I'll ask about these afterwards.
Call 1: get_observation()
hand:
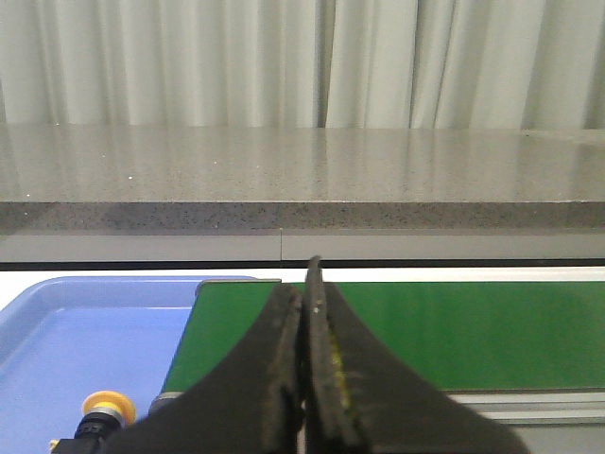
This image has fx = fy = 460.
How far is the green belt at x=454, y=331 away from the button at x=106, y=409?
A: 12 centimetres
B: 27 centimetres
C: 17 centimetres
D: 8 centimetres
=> B
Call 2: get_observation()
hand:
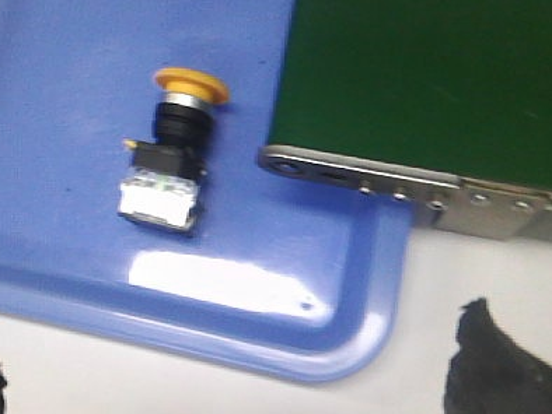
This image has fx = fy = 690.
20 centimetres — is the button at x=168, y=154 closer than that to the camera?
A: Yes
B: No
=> B
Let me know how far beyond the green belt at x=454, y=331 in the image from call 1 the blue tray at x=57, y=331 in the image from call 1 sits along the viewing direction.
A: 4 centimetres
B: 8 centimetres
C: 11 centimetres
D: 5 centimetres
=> C
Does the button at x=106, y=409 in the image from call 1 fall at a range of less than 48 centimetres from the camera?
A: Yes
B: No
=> A
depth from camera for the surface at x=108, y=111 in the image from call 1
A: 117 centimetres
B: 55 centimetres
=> A
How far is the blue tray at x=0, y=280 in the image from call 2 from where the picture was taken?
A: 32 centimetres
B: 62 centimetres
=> A
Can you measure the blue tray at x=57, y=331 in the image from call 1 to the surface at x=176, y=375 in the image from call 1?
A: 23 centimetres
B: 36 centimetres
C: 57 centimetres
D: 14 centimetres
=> A
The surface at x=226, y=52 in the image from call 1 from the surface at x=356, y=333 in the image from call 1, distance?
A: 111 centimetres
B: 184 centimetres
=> A
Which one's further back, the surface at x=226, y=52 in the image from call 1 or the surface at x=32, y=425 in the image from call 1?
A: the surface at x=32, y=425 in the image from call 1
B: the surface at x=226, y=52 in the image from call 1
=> B
